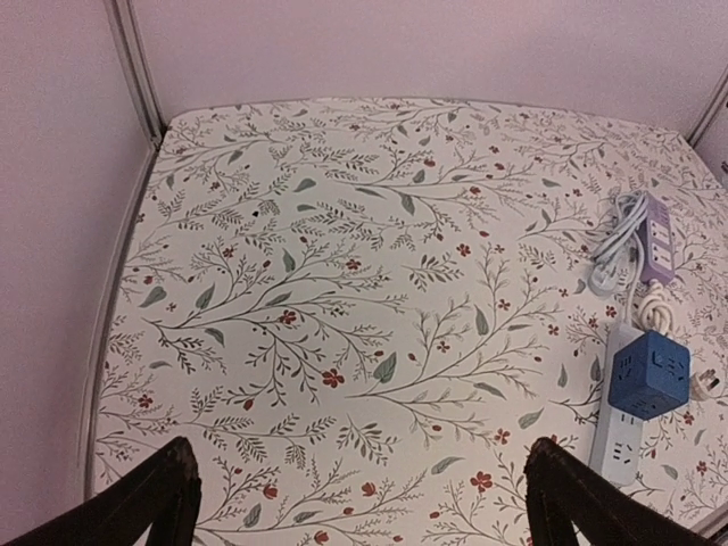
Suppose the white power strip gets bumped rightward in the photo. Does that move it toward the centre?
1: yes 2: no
2
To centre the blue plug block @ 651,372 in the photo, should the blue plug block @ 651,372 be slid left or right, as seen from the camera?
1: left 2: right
1
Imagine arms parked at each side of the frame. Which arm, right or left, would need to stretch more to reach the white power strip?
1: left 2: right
1
